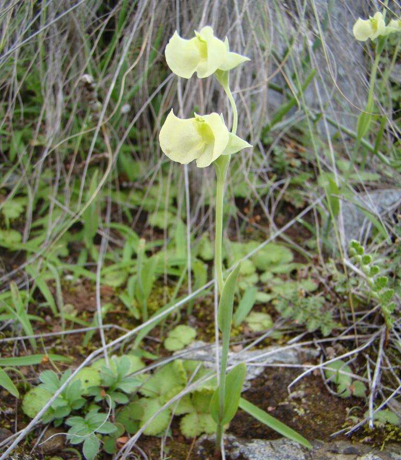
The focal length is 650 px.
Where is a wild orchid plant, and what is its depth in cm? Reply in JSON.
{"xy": [215, 151], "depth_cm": 28.1}
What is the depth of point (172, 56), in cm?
29.6
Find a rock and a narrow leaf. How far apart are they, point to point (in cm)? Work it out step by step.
Rock: pixel (249, 356), depth ≈ 40.5 cm
Narrow leaf: pixel (227, 302), depth ≈ 30.7 cm
Difference in the image plane ≈ 4.8 cm
Depth difference = 40.5 - 30.7 = 9.8 cm
Distance = √(difference in the image plane² + depth difference²) = √(4.8² + 9.8²) = 10.9 cm
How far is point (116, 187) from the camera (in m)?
0.545
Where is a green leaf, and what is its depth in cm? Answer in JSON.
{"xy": [273, 423], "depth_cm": 34.9}
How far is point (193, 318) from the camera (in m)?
0.450
